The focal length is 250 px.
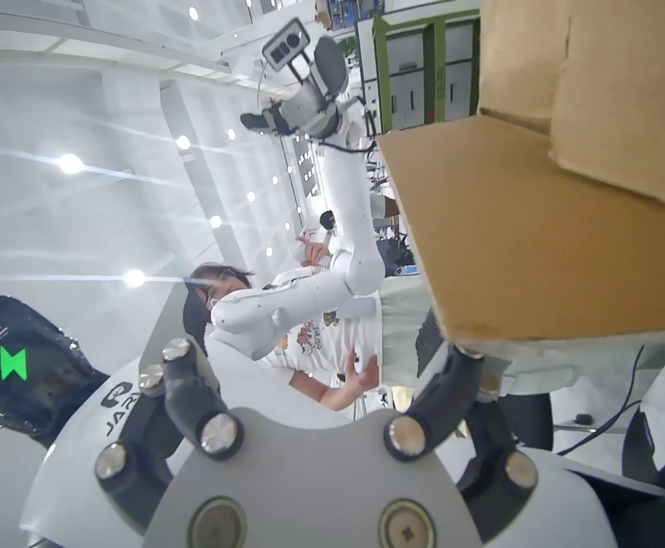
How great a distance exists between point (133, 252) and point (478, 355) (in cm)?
502.7

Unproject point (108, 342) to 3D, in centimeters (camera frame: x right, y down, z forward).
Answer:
(-322.3, 120.0, 359.3)

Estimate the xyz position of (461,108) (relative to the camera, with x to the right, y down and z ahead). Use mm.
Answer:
(1003, -1119, 1714)

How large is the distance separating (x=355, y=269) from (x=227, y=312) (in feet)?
0.891

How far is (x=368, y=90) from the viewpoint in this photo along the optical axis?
1.553 metres

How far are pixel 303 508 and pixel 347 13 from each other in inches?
235.30

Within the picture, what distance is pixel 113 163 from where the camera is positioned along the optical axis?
3.671 metres

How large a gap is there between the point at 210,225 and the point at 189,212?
0.505 m

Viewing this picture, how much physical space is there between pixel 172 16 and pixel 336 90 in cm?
593.0

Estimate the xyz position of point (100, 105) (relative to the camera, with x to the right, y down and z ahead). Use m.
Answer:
(-3.309, -2.354, 3.441)

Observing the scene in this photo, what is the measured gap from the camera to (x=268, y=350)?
49.1 cm

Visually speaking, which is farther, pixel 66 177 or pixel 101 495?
pixel 66 177

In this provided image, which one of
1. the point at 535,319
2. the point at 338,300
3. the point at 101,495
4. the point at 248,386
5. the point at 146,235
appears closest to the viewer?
the point at 535,319

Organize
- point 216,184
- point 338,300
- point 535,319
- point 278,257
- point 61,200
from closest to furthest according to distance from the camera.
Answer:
point 535,319 < point 338,300 < point 61,200 < point 216,184 < point 278,257

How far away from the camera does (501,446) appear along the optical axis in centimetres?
6.5

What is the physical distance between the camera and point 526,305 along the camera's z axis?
73 millimetres

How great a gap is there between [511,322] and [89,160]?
16.438 feet

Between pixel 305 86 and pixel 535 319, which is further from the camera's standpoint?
pixel 305 86

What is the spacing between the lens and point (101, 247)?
3600 millimetres

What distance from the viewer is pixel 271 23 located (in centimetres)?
445.2

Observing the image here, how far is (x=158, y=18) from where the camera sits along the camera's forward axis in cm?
364.0

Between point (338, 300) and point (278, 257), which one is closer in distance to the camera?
point (338, 300)

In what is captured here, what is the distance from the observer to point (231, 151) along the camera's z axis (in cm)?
544.6
